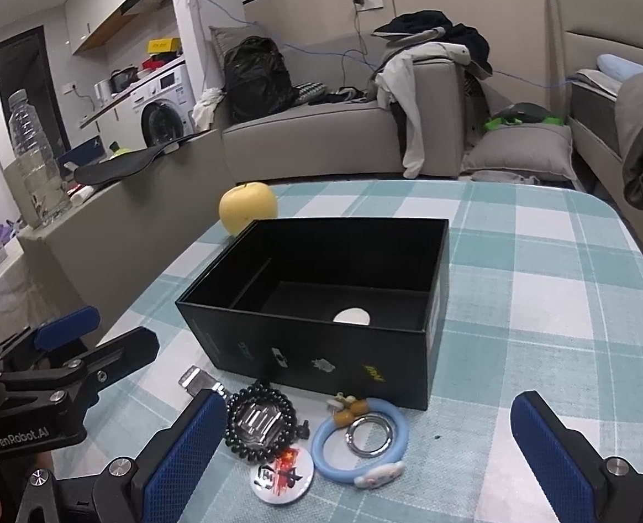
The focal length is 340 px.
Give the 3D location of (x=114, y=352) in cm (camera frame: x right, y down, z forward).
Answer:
(-9.9, 3.9, 13.5)

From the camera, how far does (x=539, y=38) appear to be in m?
1.24

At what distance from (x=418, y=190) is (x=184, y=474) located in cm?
46.1

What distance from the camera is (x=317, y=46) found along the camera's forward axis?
65.21 inches

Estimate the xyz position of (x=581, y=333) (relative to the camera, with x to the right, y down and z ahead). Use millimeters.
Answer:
(198, 52, 202)

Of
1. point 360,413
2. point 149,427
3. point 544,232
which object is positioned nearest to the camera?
point 360,413

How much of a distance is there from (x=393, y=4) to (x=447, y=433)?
2.10 m

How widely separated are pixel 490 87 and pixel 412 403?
190.0 cm

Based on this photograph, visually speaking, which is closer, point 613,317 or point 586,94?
point 613,317

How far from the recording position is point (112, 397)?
260 millimetres

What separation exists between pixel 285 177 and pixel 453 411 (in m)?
1.59

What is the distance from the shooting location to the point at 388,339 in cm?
16.5

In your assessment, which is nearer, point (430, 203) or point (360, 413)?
point (360, 413)

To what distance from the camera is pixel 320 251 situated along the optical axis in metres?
0.30

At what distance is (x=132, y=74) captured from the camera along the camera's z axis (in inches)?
84.41

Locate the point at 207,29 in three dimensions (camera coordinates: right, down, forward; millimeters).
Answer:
(-733, -1401, 1627)

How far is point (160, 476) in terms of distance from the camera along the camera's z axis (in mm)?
63

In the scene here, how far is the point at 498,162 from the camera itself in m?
1.21

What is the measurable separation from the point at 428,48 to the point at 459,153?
0.46 metres

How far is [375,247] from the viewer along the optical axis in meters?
0.28

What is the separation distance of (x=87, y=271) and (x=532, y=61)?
2017 mm

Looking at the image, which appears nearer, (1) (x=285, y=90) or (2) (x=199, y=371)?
(2) (x=199, y=371)

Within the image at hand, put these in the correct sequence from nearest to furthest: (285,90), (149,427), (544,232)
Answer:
(149,427)
(544,232)
(285,90)
